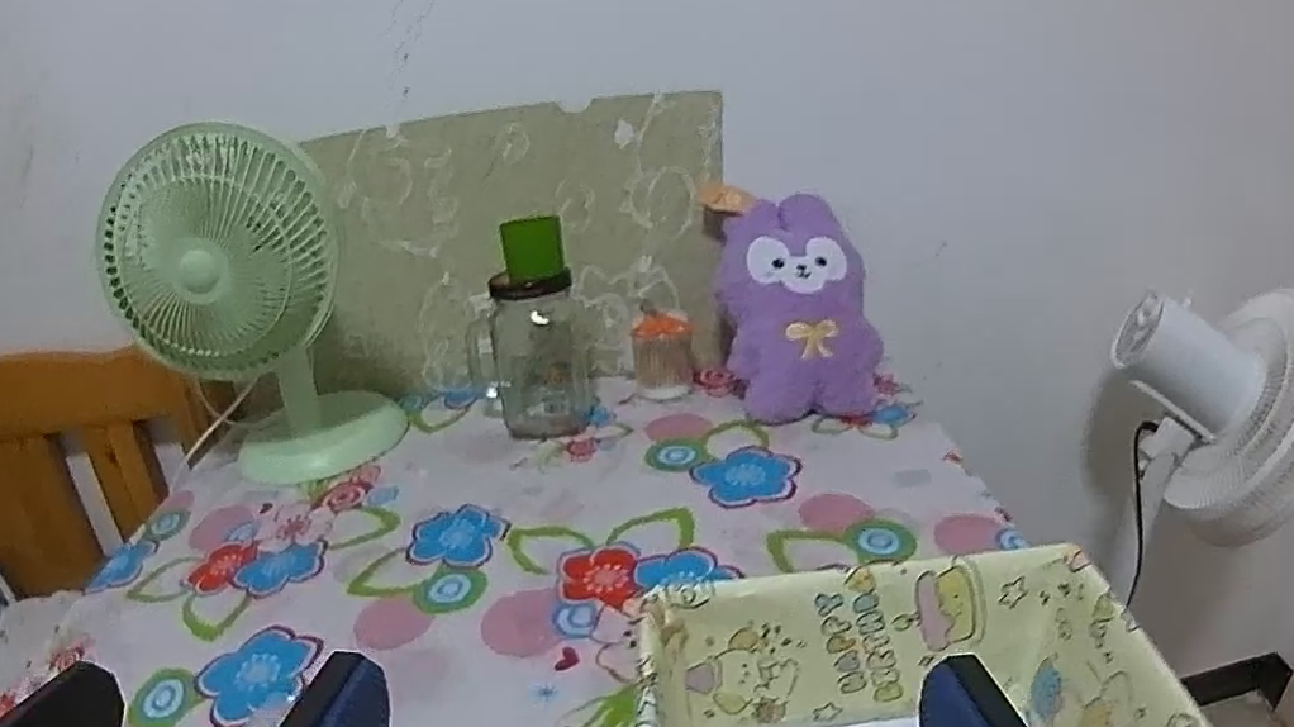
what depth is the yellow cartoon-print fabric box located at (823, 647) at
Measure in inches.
about 12.5 inches
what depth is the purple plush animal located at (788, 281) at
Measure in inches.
about 26.0 inches
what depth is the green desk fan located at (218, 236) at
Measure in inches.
about 19.8 inches
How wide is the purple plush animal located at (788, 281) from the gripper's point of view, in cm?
about 11.7 centimeters
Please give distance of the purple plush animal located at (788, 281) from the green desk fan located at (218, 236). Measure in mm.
about 469 millimeters
